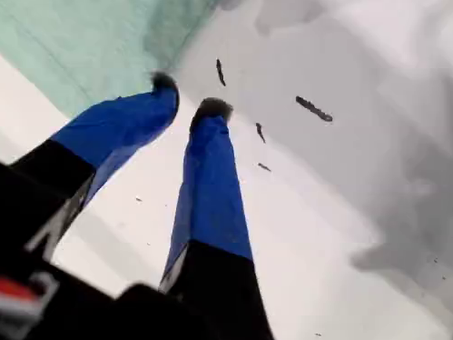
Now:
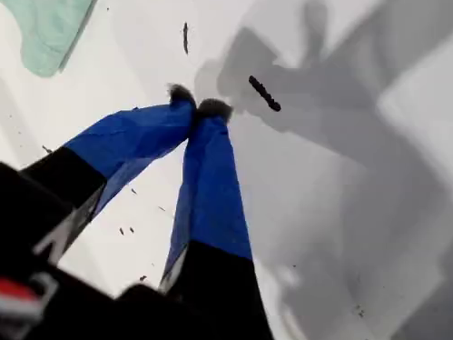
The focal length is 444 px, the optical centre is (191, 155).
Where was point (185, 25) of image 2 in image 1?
[218, 61]
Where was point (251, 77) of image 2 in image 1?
[298, 97]
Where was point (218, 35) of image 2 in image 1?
[257, 67]
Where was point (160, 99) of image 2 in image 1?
hidden
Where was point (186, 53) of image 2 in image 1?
[223, 85]
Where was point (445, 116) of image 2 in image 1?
out of view
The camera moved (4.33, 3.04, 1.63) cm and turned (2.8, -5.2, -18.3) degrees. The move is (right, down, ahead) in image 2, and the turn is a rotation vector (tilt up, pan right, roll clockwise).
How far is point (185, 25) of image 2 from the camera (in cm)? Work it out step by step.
Match in image 1: (218, 61)
Lens distortion: small
Corrected for the turn = (218, 61) rotated by (-2.8, 5.2, 18.3) degrees = (283, 102)
Disparity in x = 283 - 185 = 98 px
Pixels from centre = 283 - 191 = 92 px
Depth = (focal length × move right - pixels from centre × move ahead) / disparity = (444 × 4.33 - 92 × 1.63) / 98 = (1922.52 - 149.96) / 98 = 1772.56 / 98 = 18.1 cm
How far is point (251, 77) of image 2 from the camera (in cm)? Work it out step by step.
Match in image 1: (298, 97)
Lens distortion: small
Corrected for the turn = (298, 97) rotated by (-2.8, 5.2, 18.3) degrees = (350, 161)
Disparity in x = 350 - 251 = 99 px
Pixels from centre = 350 - 191 = 159 px
Depth = (focal length × move right - pixels from centre × move ahead) / disparity = (444 × 4.33 - 159 × 1.63) / 99 = (1922.52 - 259.17) / 99 = 1663.35 / 99 = 16.8 cm
